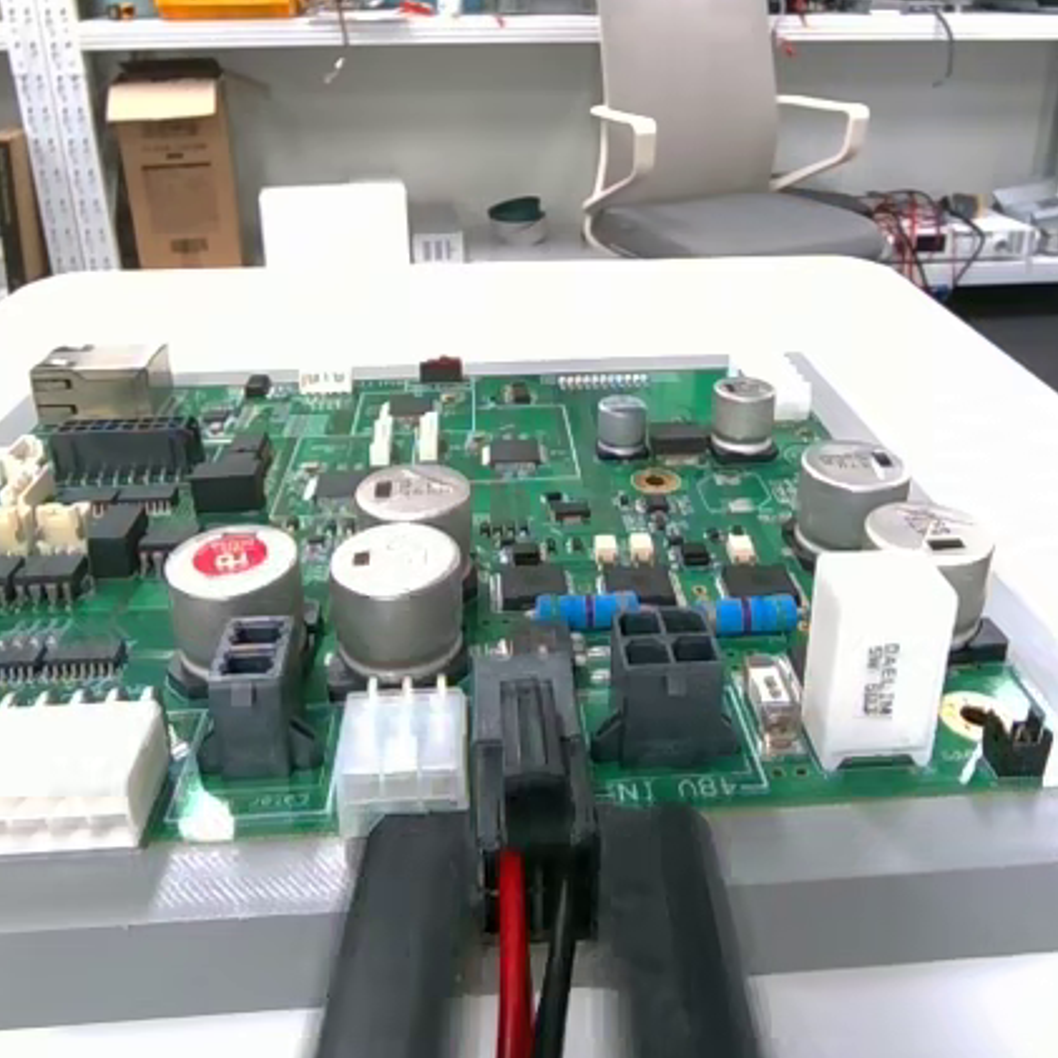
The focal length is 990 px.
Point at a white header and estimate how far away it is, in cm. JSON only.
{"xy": [400, 750], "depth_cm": 11.2}
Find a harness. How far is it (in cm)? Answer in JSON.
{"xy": [526, 998], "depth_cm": 9.5}
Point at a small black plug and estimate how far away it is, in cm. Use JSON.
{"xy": [536, 750], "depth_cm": 11.1}
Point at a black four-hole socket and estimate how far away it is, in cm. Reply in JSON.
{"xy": [669, 684], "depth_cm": 12.2}
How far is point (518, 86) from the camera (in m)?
2.756
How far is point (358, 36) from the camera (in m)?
2.260
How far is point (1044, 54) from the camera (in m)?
2.927
